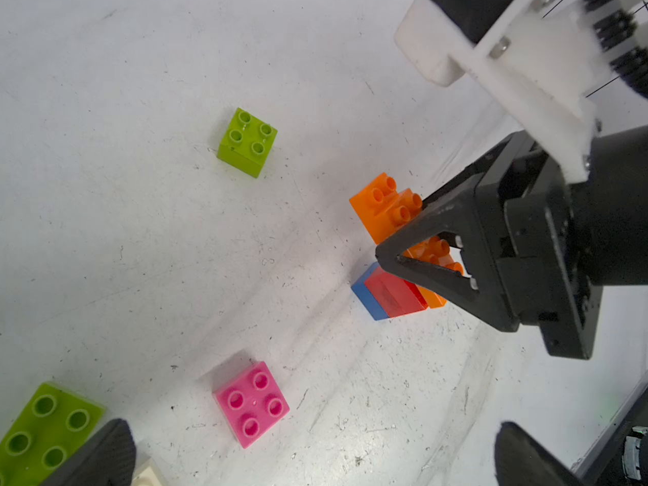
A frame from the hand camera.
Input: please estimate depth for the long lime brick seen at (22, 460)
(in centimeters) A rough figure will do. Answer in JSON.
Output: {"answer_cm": 15}
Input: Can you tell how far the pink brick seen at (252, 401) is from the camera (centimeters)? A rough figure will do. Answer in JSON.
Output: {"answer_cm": 19}
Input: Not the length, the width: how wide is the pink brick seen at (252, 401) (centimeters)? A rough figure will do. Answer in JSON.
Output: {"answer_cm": 3}
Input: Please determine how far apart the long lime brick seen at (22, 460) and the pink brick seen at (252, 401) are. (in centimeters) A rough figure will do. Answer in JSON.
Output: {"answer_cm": 10}
